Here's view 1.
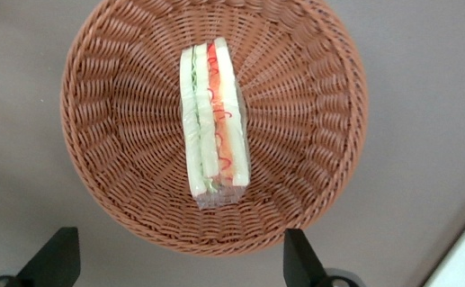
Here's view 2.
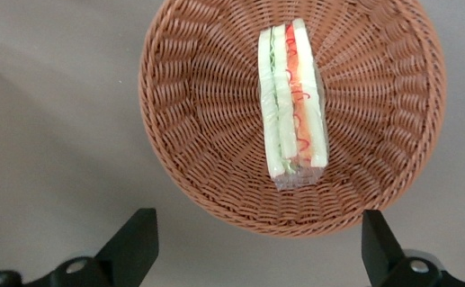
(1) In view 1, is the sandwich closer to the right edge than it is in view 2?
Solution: No
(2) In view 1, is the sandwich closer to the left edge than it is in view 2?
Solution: Yes
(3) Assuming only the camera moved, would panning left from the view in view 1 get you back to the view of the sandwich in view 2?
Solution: Yes
